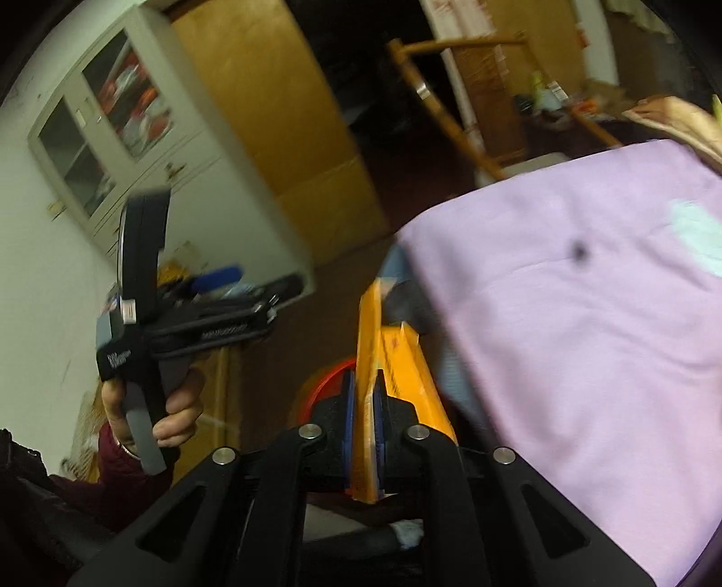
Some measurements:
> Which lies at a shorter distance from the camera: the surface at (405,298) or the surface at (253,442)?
The surface at (405,298).
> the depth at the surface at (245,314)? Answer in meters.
0.157 m.
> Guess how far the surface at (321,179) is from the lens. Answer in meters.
1.397 m.
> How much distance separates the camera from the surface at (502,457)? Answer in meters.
0.065 m.
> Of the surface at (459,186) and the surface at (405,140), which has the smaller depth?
The surface at (459,186).
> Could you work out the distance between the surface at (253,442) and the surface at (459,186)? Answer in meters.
2.007 m.
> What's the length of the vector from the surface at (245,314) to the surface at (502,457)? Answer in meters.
0.150 m.
